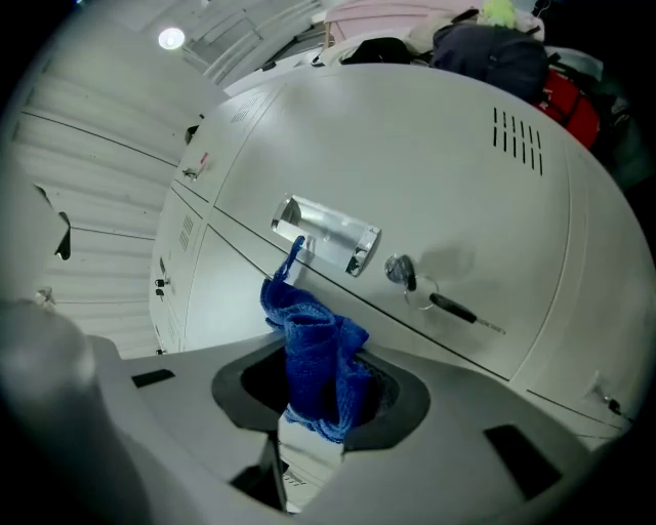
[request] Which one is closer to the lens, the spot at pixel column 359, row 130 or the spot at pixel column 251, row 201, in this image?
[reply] the spot at pixel column 359, row 130
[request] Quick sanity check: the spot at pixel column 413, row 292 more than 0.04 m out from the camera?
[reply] yes
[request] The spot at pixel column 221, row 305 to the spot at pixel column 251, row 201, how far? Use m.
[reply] 0.148 m
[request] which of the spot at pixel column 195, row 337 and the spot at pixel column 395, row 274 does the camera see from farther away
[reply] the spot at pixel column 195, row 337
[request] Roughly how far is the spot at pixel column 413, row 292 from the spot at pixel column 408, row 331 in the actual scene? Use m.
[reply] 0.030 m
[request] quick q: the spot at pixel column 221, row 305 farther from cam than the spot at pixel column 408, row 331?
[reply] yes
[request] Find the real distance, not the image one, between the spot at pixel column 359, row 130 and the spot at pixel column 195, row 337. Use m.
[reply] 0.418 m
